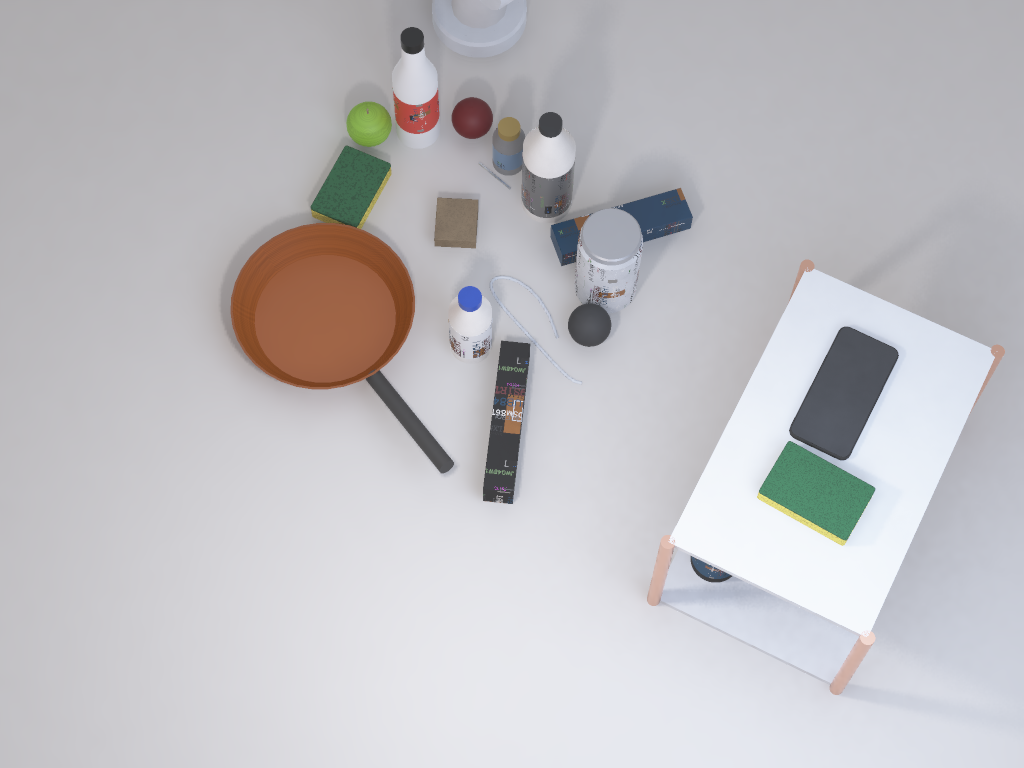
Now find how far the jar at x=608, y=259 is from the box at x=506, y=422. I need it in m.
0.24
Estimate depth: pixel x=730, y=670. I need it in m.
2.47
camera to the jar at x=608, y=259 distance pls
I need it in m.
2.52
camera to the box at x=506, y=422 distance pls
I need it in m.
2.55
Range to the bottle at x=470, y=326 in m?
2.53
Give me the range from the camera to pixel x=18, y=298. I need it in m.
2.66
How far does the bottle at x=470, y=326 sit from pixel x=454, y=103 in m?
0.41
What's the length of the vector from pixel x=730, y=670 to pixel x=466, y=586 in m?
0.34
